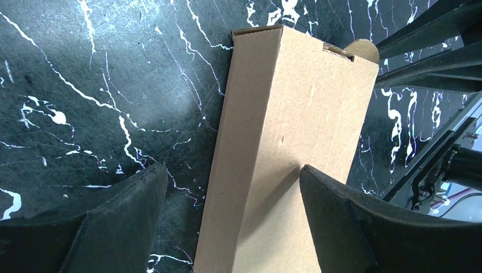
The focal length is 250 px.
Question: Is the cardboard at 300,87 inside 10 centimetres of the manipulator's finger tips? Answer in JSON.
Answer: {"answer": true}

